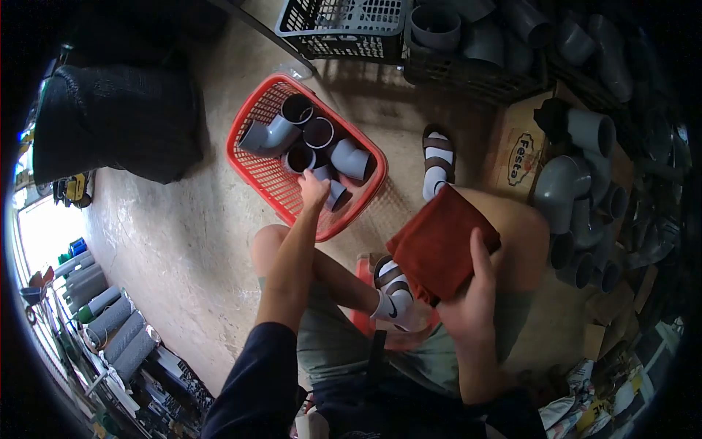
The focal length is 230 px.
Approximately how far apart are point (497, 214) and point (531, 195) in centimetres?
17.1

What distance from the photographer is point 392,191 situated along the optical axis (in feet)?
2.54

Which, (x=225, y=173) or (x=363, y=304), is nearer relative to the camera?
(x=363, y=304)

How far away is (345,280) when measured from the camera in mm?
517

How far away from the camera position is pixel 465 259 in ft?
0.76

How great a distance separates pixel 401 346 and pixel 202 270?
1224 millimetres

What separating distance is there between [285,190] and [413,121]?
478 millimetres

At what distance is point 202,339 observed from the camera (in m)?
1.35

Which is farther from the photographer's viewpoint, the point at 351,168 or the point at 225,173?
the point at 225,173

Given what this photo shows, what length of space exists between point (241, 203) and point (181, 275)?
0.87m

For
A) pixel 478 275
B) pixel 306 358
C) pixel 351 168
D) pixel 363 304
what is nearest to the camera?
pixel 478 275

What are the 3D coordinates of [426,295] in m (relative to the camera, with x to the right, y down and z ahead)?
(0.085, 0.085, 0.250)

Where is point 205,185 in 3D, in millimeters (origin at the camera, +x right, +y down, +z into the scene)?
(-740, -192, 919)

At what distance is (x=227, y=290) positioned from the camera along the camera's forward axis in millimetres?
1112

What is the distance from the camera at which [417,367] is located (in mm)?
347

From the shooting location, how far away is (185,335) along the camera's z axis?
4.728 feet

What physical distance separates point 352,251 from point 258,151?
19.99 inches

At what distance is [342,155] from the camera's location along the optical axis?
2.176 feet

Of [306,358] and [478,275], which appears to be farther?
[306,358]

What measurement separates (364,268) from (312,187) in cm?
35.5

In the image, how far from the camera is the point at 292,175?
2.482ft

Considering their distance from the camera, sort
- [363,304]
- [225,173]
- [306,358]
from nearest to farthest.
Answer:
[306,358]
[363,304]
[225,173]

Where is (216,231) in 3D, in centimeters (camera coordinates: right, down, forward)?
(-70.3, 3.6, 98.1)
